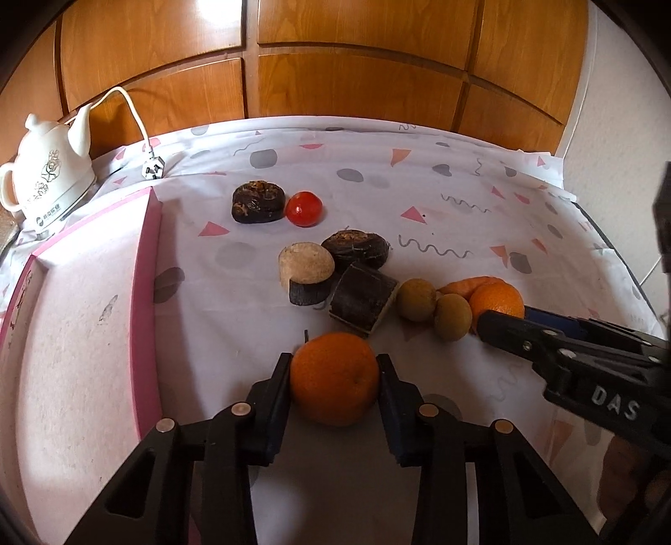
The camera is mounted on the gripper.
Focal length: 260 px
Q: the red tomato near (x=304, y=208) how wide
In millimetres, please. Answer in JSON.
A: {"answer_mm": 30}
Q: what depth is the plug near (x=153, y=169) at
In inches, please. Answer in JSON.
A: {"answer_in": 9.6}
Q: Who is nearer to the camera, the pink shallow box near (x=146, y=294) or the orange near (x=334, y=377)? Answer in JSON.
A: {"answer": "orange"}
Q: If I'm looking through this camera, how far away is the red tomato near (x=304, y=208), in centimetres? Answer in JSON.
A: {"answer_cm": 18.9}
